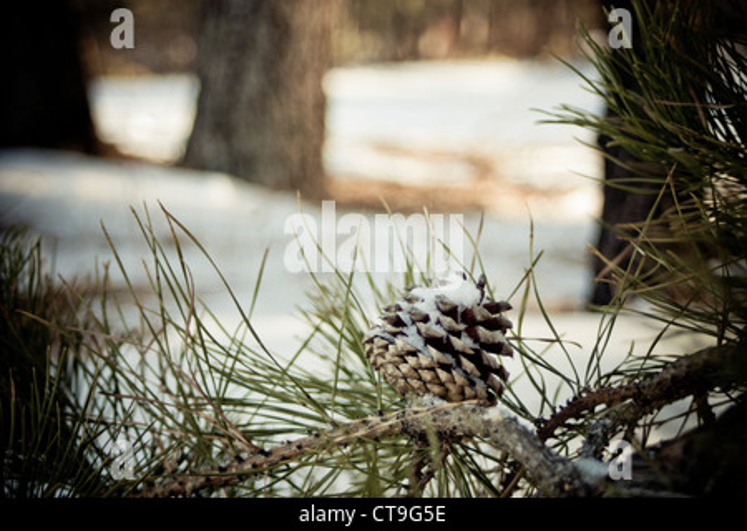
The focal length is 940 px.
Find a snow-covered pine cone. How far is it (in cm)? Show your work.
Location: (444, 342)
Opposite edges: (364, 342), (507, 342)
Span in pixels = 507 − 364 = 143 px
Physical span ≈ 6.1 cm
Distance = focal length × physical span ÷ span in pixels = 940 × 6.1 ÷ 143 = 40.1 cm
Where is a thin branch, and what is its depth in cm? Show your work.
Location: (402, 423)
Opposite edges: (140, 493), (568, 460)
Span in pixels = √((568 − 140)² + (493 − 460)²) = 429 px
Physical span ≈ 17.6 cm
Distance = focal length × physical span ÷ span in pixels = 940 × 17.6 ÷ 429 = 38.6 cm
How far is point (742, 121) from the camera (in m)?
0.443
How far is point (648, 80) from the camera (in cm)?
44.5
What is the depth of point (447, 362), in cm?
39.5
